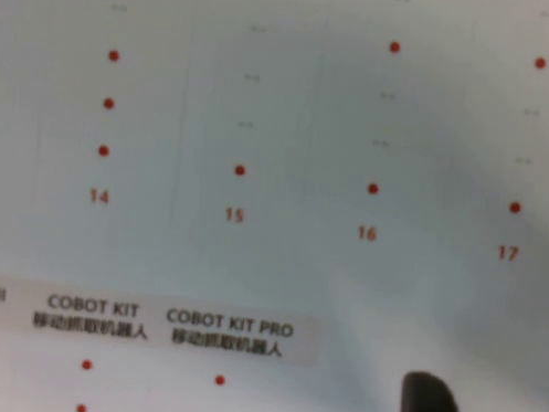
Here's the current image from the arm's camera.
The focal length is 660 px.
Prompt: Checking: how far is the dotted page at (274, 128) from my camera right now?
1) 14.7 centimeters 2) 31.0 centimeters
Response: 1

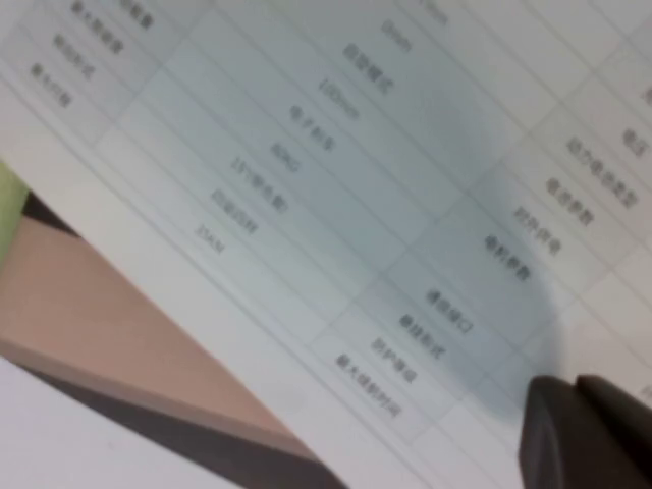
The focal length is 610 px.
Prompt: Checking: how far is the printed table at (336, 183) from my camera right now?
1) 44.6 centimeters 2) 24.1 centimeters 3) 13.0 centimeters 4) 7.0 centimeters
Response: 3

